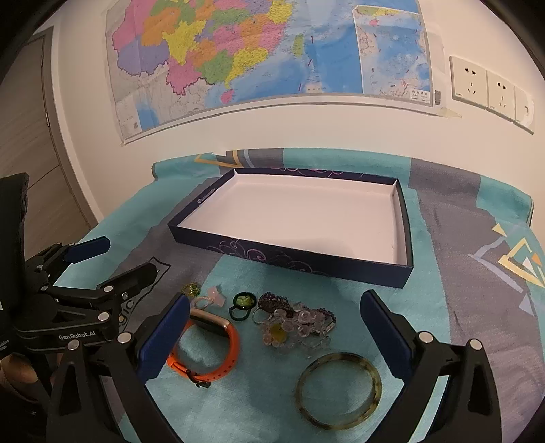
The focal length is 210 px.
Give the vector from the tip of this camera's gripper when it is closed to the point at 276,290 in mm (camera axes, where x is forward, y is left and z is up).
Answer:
(68, -2, -17)

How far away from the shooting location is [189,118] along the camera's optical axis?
17.33 inches

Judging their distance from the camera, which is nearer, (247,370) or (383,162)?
(247,370)

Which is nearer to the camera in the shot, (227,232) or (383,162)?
(227,232)

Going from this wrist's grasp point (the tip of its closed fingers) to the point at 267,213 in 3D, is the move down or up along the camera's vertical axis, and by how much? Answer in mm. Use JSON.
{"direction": "up", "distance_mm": 68}

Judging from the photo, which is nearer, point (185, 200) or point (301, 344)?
point (301, 344)

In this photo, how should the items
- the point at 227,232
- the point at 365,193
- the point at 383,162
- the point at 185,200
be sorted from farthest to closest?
the point at 185,200 → the point at 383,162 → the point at 365,193 → the point at 227,232

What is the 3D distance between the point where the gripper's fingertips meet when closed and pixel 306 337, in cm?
5.9

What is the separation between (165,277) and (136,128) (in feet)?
1.945

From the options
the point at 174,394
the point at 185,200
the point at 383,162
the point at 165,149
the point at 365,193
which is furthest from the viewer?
the point at 165,149

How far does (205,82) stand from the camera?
0.363 m

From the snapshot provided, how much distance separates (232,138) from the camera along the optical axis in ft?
1.442

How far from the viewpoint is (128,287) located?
11.3cm

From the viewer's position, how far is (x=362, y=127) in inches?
12.83

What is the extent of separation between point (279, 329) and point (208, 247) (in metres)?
0.143

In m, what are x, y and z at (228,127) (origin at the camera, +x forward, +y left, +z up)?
(0.426, 0.103, 0.246)

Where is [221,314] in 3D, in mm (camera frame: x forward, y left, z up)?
(184, 49, -75)

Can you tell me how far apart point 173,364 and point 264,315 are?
0.094 m

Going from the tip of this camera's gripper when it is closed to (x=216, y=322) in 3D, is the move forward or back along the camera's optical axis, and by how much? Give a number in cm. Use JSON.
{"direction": "forward", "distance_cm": 2.4}

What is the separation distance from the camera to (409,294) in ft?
0.537

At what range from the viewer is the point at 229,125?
1.384 feet

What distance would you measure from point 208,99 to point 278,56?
0.192m

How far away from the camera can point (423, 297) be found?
0.515 ft

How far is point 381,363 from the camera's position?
0.124 metres

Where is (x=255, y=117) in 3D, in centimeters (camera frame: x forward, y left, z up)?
(39.0, 3.8, 24.9)

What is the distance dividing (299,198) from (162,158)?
0.488 m
